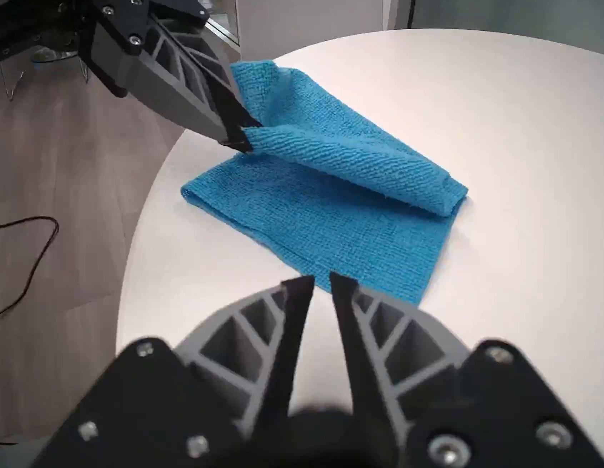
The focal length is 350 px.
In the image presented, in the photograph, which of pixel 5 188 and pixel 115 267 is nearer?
pixel 115 267

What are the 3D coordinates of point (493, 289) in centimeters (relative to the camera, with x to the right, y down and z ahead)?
(9.7, 3.0, 17.0)

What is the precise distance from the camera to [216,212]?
20.4 cm

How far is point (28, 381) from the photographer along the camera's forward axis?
0.856 meters

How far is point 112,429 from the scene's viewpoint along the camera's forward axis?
0.052 meters

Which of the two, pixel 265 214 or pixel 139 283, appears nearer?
pixel 139 283

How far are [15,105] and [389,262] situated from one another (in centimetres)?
277.8

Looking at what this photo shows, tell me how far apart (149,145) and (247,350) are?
1809 millimetres

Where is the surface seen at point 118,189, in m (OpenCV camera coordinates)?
(-0.769, -0.175, 1.427)

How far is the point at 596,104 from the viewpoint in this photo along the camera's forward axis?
1.118ft

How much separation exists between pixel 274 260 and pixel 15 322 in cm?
119.4

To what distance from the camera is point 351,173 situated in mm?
180

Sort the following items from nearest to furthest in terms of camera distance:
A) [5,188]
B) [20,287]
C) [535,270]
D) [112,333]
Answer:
[535,270]
[112,333]
[20,287]
[5,188]

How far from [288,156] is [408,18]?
1205 mm

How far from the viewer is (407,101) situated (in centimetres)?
32.4

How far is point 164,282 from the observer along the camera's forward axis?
0.172 meters

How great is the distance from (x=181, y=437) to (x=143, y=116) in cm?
214.5

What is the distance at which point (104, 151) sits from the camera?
162.6cm

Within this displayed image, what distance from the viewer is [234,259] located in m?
0.183

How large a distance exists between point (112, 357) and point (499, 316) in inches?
40.15

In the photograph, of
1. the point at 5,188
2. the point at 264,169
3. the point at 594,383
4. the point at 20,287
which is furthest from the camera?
the point at 5,188

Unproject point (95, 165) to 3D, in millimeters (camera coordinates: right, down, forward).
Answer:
(-954, -302, 1543)

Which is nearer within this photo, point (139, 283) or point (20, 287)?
point (139, 283)
